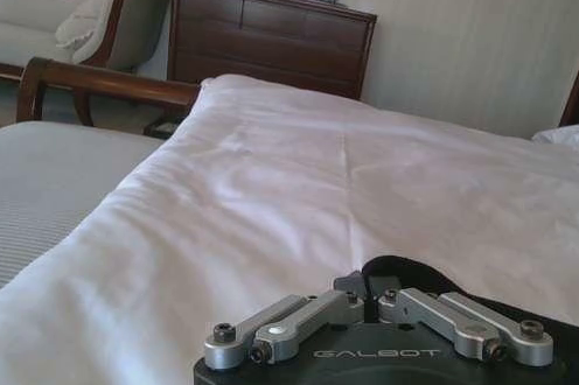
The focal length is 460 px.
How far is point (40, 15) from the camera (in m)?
2.808
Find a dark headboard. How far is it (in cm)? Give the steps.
Location: (295, 41)
Edge pixels: (170, 27), (368, 52)
Size in pixels = √((368 − 170)² + (52 − 27)²) = 200 px
Physical size ≈ 113.5 cm
Distance = focal length × physical size ÷ size in pixels = 460 × 113.5 ÷ 200 = 261.1 cm
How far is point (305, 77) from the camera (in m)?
2.715
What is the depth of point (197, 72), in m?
2.682
